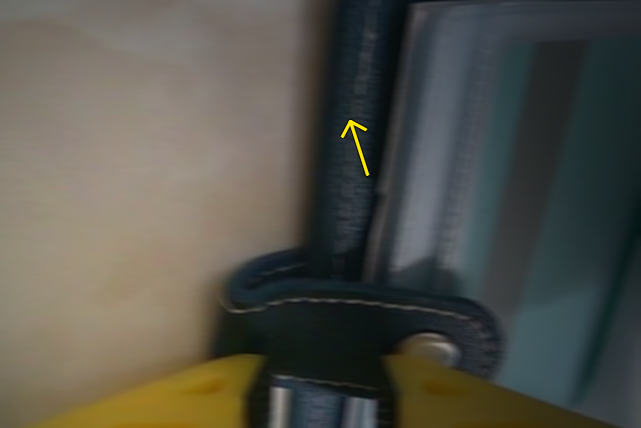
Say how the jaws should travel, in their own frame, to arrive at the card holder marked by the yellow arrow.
0.4 cm right; 4.1 cm up; 0.5 cm forward.
